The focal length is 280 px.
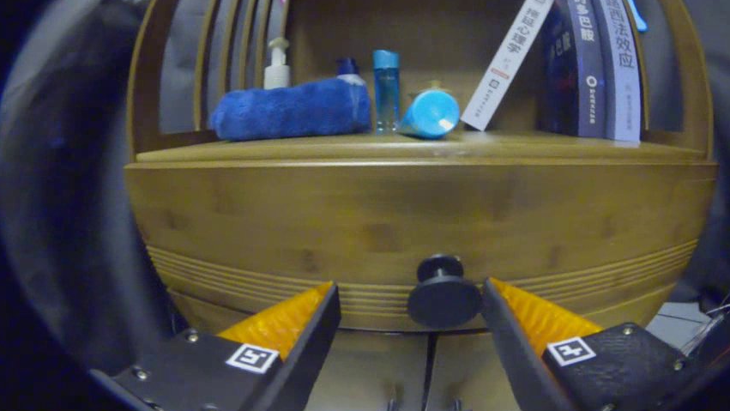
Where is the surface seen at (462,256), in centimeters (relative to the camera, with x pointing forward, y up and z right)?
(14.9, -3.4, 5.4)

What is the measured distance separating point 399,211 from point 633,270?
19.2 cm

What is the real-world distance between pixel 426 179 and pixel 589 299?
0.17 meters

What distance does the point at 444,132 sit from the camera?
6.24 inches

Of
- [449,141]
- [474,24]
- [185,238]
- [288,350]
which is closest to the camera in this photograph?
[288,350]

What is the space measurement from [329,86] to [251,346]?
0.27m

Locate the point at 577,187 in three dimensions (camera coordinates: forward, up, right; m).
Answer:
(0.124, 0.009, 0.118)

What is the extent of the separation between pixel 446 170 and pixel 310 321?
0.10m

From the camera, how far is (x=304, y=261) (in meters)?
0.17

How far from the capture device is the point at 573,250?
0.451ft

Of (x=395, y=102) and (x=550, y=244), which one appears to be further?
(x=395, y=102)

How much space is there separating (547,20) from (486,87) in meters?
0.18

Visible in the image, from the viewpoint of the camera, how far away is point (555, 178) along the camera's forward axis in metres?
0.13

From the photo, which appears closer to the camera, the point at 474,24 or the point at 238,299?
the point at 238,299

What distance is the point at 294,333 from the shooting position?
102mm

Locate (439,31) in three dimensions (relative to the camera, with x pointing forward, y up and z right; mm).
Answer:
(408, 366, 124)

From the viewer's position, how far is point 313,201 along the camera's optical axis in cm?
15.3

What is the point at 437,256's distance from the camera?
146 millimetres

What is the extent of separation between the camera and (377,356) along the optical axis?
0.19 metres

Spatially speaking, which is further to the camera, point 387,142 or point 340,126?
point 340,126

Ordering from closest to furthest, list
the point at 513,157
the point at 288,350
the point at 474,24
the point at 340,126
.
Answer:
the point at 288,350, the point at 513,157, the point at 340,126, the point at 474,24

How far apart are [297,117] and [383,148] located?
148 millimetres

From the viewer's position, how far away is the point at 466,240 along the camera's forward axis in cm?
14.6
